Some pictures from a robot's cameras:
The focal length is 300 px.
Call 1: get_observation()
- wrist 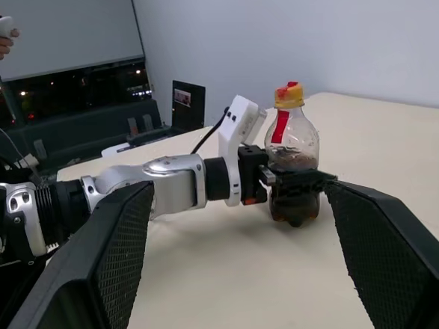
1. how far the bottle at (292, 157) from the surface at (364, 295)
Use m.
0.237 metres
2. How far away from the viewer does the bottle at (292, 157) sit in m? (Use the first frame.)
0.312 metres
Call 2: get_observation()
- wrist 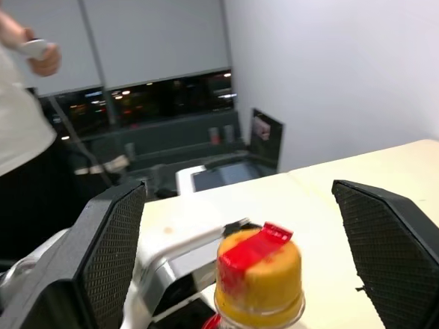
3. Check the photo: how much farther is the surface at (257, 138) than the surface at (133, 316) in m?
0.884 metres
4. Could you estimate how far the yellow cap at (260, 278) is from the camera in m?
0.104 metres
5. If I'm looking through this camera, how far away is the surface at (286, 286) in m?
0.107 metres
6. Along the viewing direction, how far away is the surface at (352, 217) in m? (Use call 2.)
0.093 metres
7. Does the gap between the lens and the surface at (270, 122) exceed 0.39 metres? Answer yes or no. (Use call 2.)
yes
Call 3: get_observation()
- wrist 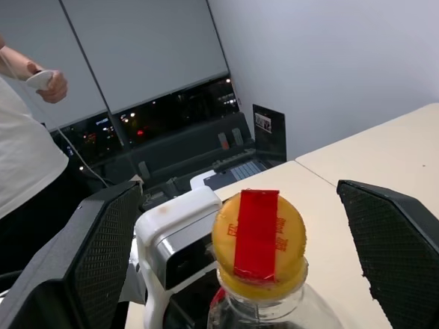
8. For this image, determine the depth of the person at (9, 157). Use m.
0.727 metres
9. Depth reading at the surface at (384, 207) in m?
0.079 metres
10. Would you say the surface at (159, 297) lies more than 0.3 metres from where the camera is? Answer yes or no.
no
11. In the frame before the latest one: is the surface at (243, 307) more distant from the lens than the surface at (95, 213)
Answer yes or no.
yes
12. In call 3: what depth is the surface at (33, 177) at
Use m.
0.761 metres
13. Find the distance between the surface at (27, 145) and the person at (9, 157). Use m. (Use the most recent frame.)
0.062 metres
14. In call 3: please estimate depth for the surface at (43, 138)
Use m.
0.825 metres
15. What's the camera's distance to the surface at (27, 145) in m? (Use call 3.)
0.778 metres
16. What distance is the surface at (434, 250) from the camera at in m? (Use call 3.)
0.063 metres
